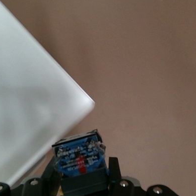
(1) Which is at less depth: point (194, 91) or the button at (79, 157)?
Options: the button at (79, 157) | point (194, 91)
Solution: the button at (79, 157)
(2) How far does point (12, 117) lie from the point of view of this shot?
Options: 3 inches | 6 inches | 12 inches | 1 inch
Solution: 12 inches
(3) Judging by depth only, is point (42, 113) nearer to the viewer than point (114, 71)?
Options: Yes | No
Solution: Yes
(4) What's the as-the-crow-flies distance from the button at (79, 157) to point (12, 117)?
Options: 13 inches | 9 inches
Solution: 9 inches
